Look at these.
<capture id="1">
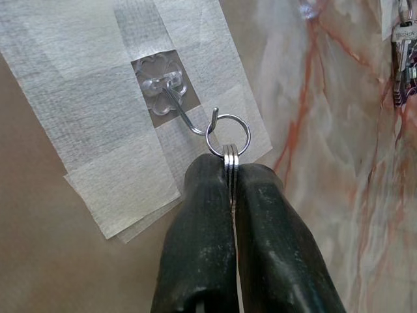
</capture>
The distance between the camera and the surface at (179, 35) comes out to 11 cm.
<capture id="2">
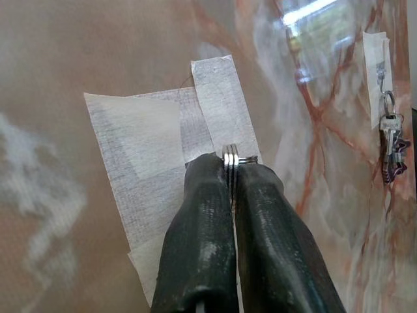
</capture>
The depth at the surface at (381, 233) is 34 cm.
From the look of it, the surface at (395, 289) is 39 cm from the camera.
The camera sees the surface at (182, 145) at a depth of 13 cm.
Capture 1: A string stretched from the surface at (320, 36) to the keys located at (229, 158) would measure 13 cm.
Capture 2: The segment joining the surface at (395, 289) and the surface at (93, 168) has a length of 48 cm.
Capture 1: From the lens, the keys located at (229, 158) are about 11 cm away.
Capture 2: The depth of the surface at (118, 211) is 11 cm.
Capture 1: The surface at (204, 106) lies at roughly 12 cm from the camera.
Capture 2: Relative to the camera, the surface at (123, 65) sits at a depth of 11 cm.
